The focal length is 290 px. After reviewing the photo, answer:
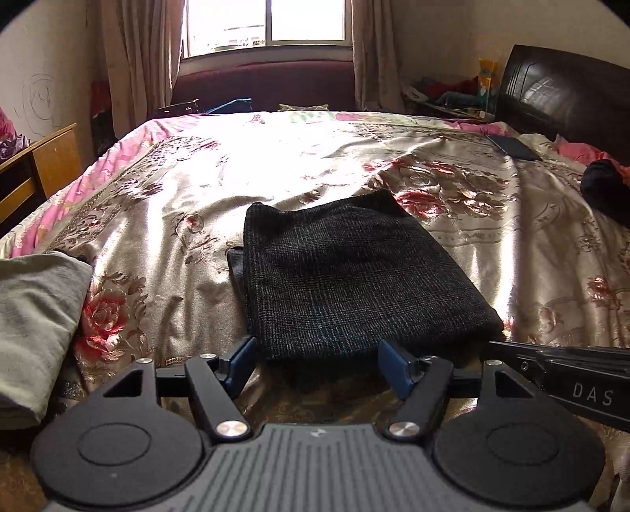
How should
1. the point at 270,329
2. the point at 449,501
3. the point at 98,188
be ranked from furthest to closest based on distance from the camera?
the point at 98,188 → the point at 270,329 → the point at 449,501

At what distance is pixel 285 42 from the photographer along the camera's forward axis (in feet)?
6.048

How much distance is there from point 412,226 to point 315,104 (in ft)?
6.551

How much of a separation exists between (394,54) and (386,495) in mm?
2389

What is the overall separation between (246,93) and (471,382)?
2.265 metres

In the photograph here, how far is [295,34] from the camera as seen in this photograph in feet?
5.958

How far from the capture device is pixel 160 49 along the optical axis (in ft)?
4.778

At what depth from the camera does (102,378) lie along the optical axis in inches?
7.91

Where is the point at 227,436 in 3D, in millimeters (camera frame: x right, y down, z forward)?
(-20, 37, 58)

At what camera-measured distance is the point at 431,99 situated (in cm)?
169.7

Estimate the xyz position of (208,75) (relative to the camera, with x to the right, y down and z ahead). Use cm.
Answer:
(-80.3, -147.3, 172.2)

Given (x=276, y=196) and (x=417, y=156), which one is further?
(x=417, y=156)

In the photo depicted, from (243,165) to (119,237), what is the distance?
0.296 metres

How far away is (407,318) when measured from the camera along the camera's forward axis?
0.222m

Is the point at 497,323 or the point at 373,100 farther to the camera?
the point at 373,100

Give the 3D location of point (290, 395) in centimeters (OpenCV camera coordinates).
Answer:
(-2.1, 9.5, 21.6)

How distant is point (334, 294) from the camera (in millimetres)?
244

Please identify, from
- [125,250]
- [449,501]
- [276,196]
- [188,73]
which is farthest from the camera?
[188,73]

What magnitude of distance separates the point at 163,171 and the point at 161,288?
16.16 inches

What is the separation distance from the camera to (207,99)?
178.6 cm

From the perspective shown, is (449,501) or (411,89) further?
(411,89)

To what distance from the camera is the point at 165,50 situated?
1.483 m

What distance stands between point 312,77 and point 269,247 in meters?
2.095
